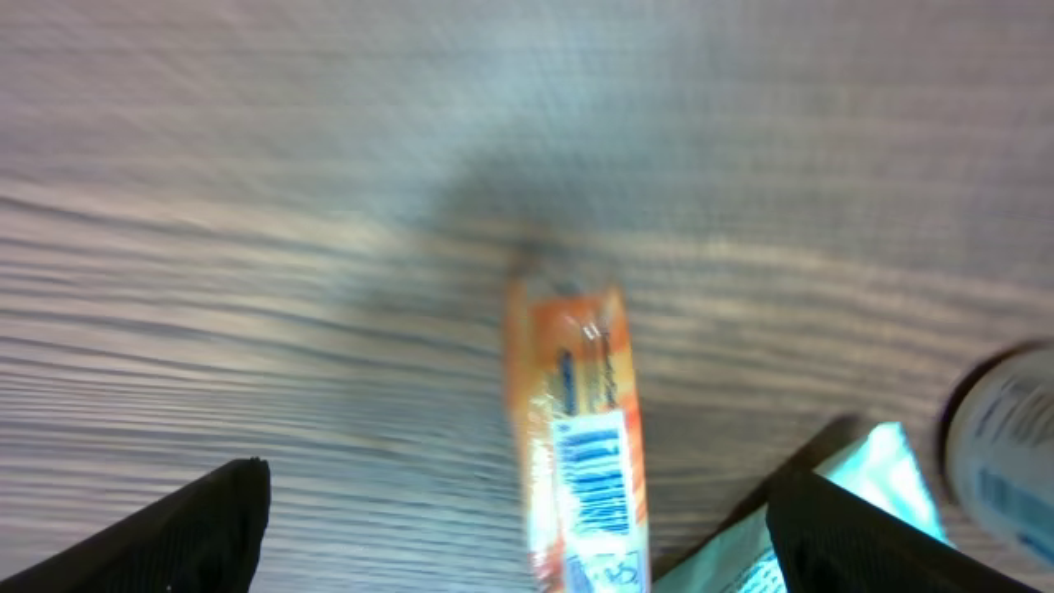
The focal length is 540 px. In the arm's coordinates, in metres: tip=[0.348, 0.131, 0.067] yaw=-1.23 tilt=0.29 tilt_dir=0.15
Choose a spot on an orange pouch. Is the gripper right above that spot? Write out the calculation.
Orange pouch: pixel (568, 359)
Spot straight below the gripper: (516, 442)
Error right in the picture ≈ 0.011 m
Error up in the picture ≈ 0.018 m
Picture right, in the arm's axes = (cos(yaw), sin(yaw)) = (cos(-1.23), sin(-1.23)) = (0.334, -0.942)
Picture up, in the arm's axes = (-sin(yaw), cos(yaw)) = (0.942, 0.334)
Move = error right × picture right + error up × picture up = 0.011 × (0.334, -0.942) + 0.018 × (0.942, 0.334) = (0.021, -0.004) m
Goal = tip + move = (0.348, 0.131) + (0.021, -0.004) = (0.369, 0.127) m
Length of the move = √(0.021² + (-0.004)²) = 0.021 m
Lined up (within 0.02 m)? 0.021 ≥ 0.02, so no
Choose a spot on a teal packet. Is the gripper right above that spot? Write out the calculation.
Teal packet: pixel (873, 468)
Spot straight below the gripper: (516, 442)
Error right in the picture ≈ 0.104 m
Error up in the picture ≈ -0.023 m
Picture right, in the arm's axes = (cos(yaw), sin(yaw)) = (cos(-1.23), sin(-1.23)) = (0.334, -0.942)
Picture up, in the arm's axes = (-sin(yaw), cos(yaw)) = (0.942, 0.334)
Move = error right × picture right + error up × picture up = 0.104 × (0.334, -0.942) + (-0.023) × (0.942, 0.334) = (0.013, -0.106) m
Goal = tip + move = (0.348, 0.131) + (0.013, -0.106) = (0.361, 0.025) m
Length of the move = √(0.013² + (-0.106)²) = 0.107 m
Lined up (within 0.02 m)? 0.107 ≥ 0.02, so no
